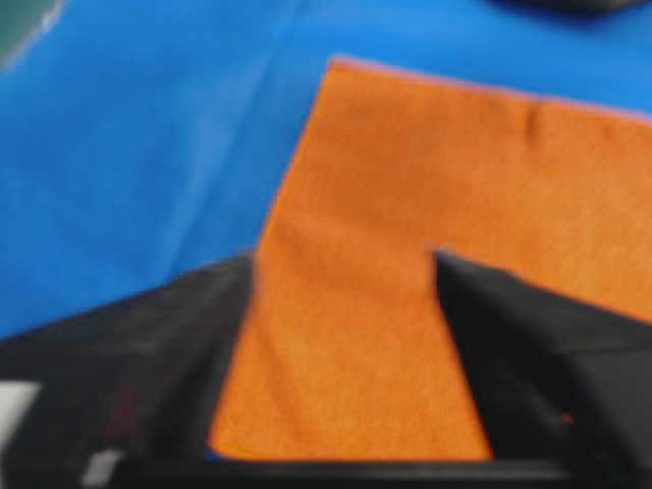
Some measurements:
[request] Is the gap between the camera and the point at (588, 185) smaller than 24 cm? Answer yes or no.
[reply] No
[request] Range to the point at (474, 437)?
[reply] 30.7 cm
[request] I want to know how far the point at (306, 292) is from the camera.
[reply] 34.7 cm
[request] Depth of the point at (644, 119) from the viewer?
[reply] 46.1 cm
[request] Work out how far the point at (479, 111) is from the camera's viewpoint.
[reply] 44.8 cm
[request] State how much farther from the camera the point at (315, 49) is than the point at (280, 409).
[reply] 17.4 cm
